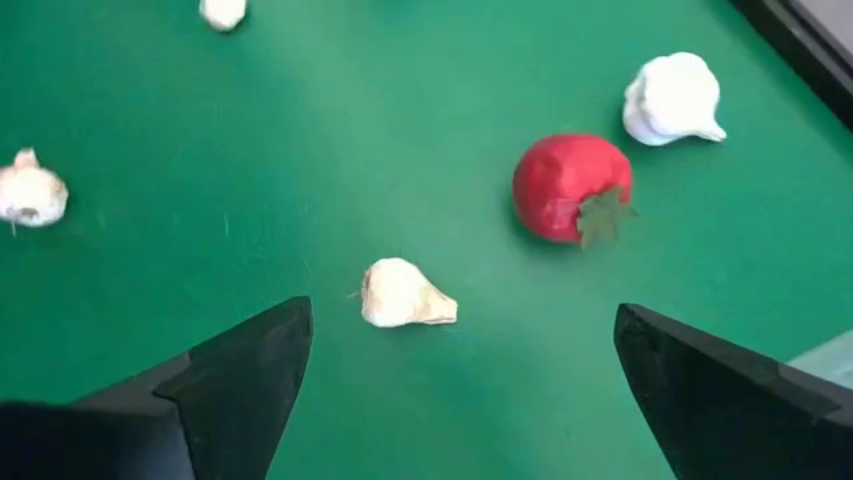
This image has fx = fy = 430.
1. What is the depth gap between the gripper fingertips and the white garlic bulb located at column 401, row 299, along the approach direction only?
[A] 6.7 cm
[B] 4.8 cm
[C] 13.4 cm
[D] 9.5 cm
C
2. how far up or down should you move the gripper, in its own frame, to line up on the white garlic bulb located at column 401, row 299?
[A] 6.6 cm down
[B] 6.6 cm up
A
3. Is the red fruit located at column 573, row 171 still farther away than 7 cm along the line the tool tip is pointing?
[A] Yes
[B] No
A
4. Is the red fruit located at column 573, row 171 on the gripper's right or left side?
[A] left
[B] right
B
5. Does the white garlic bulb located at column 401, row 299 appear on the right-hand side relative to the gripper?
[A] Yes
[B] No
B
